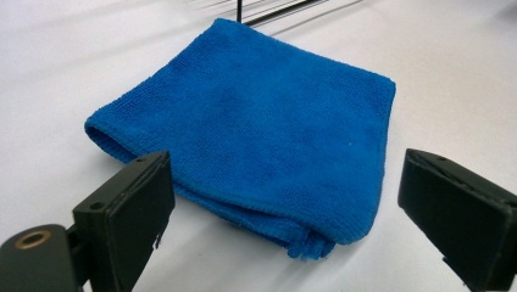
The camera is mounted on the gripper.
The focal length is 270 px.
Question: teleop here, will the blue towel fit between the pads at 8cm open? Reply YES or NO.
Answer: NO

